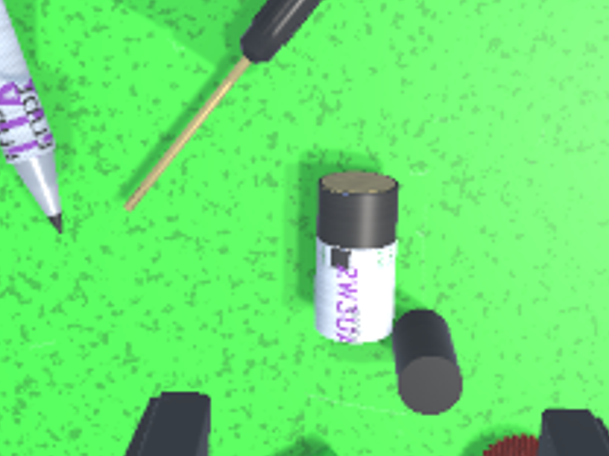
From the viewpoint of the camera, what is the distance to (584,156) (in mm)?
321

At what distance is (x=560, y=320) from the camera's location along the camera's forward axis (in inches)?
13.39

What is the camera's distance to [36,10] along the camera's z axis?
31.0 centimetres

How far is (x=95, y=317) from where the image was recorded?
34.5cm

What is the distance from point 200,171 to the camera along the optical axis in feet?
1.07

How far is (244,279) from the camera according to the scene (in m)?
0.34
